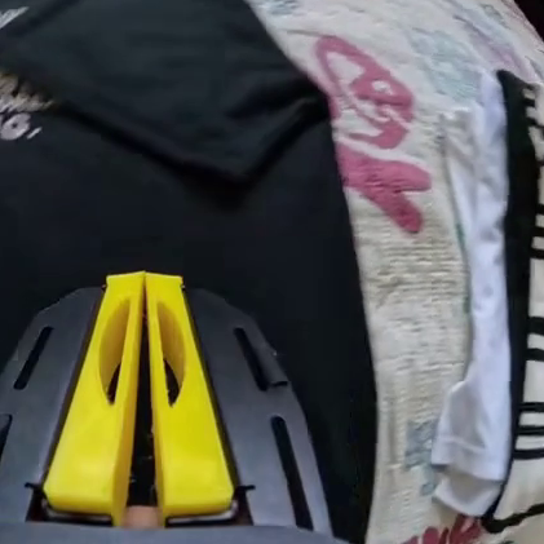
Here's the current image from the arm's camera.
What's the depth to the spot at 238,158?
6.8 inches
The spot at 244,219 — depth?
6.6 inches
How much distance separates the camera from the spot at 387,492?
6.5 inches
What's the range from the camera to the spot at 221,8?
8.4 inches
